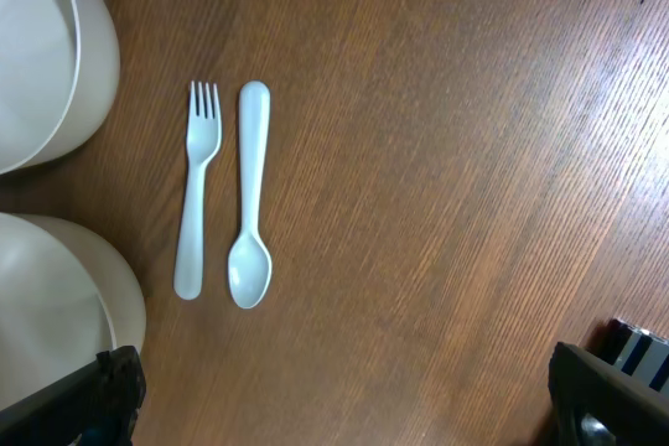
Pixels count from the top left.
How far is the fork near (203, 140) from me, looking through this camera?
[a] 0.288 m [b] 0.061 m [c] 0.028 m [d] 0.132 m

a

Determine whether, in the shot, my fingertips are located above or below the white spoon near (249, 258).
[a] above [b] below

b

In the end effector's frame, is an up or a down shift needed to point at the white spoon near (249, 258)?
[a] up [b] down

b

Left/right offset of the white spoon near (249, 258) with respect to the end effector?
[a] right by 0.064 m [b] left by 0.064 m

b

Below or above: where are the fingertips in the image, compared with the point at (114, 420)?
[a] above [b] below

a

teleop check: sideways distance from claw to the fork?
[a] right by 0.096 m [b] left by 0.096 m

b

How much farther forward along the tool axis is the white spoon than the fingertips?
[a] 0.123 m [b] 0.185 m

b

